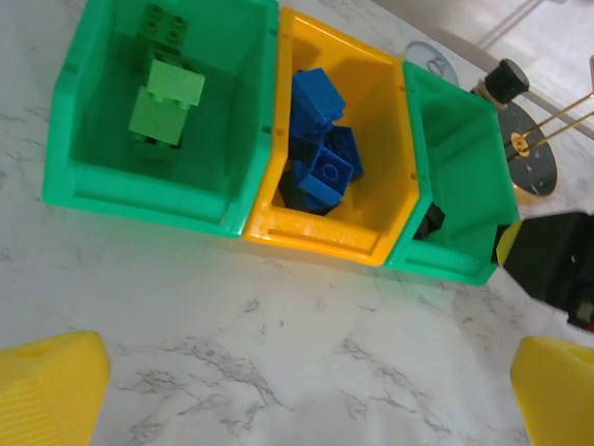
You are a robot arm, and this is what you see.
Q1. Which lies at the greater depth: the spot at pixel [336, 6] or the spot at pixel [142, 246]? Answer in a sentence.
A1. The farther one is the spot at pixel [336, 6].

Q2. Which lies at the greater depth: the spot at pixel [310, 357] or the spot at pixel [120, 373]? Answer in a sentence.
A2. The farther one is the spot at pixel [310, 357].

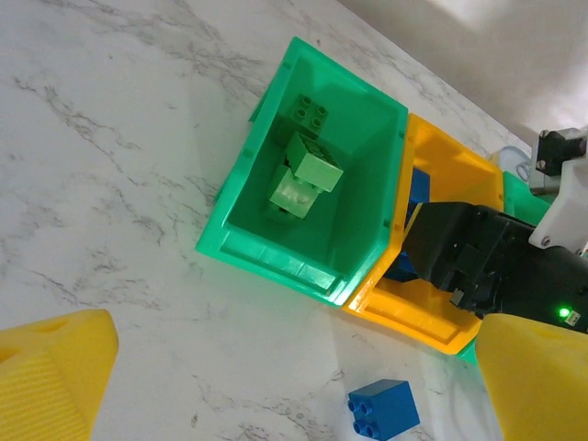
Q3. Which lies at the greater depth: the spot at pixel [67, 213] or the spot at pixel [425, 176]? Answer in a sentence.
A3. The farther one is the spot at pixel [425, 176].

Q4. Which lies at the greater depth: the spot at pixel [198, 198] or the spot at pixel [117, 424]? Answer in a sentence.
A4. The farther one is the spot at pixel [198, 198].

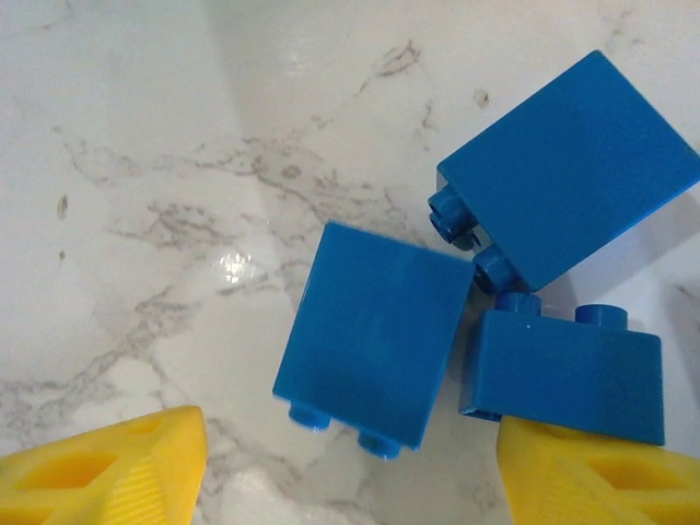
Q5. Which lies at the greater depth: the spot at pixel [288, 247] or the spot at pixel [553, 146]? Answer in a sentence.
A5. The farther one is the spot at pixel [288, 247].

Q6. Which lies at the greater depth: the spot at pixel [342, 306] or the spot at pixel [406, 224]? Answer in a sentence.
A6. The farther one is the spot at pixel [406, 224].

